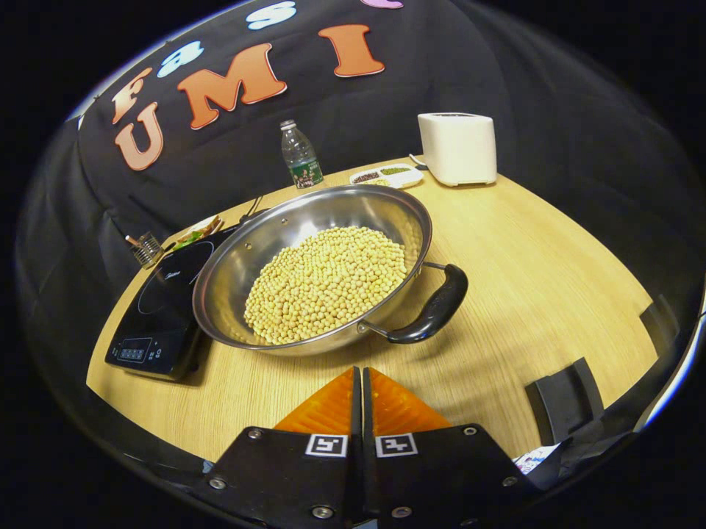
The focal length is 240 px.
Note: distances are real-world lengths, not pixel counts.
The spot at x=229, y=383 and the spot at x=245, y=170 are 29.9 in apart.
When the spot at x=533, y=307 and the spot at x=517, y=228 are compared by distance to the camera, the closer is the spot at x=533, y=307.
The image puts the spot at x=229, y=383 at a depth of 7.5 in.
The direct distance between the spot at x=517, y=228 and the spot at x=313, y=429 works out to 14.0 in.
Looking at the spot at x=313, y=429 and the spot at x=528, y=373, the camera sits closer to the spot at x=313, y=429.
